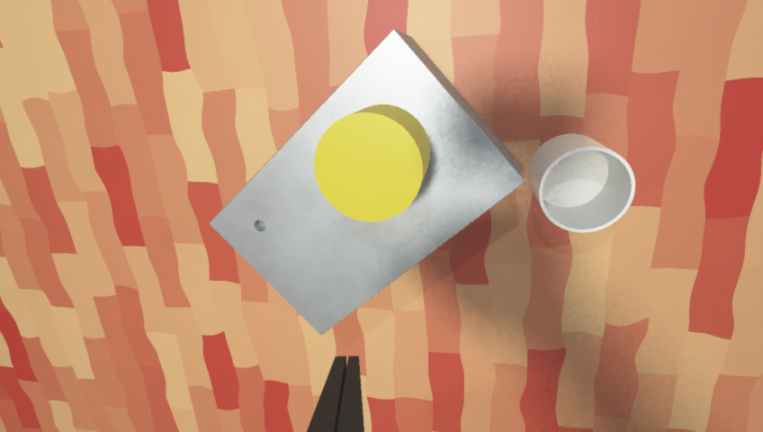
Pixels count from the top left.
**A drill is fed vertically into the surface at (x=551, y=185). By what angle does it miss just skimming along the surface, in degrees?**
Roughly 90 degrees

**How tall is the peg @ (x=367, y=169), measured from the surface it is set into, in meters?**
Roughly 0.040m

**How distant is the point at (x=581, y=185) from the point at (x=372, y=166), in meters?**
Roughly 0.160m

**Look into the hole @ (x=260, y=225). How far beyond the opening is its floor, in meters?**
Roughly 0.006m

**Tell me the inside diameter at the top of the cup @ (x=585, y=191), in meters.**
Roughly 0.046m

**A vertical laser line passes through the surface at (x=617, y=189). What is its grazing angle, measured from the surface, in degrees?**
Roughly 0 degrees

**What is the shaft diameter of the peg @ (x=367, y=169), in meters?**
Roughly 0.050m

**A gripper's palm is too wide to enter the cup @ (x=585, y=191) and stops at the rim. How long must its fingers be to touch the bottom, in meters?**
Roughly 0.040m

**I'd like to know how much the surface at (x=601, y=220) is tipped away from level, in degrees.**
Roughly 89 degrees

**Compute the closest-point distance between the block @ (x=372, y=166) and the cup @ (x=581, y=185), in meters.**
Roughly 0.013m

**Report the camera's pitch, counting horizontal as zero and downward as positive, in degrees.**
Roughly 67 degrees

